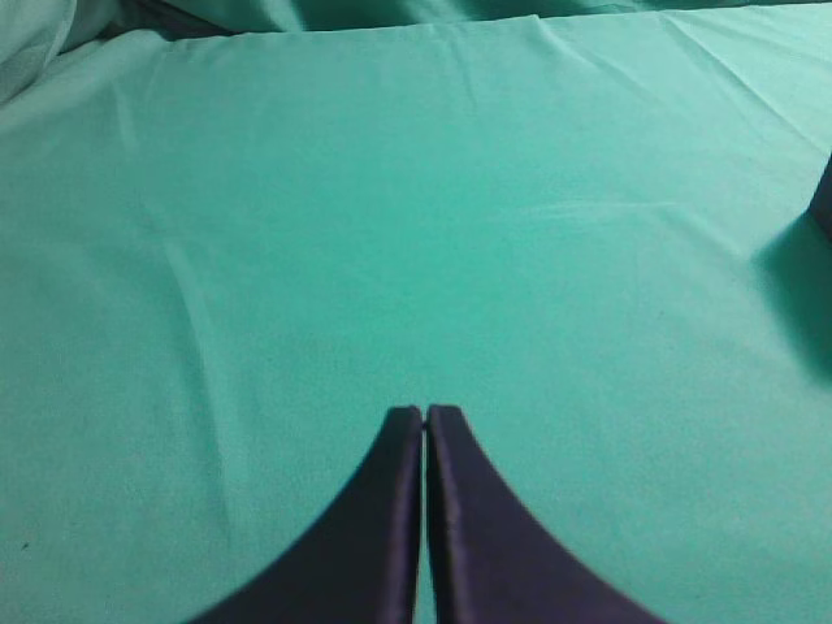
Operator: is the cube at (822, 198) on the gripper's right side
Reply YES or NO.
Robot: YES
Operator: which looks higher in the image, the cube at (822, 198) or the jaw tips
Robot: the cube at (822, 198)
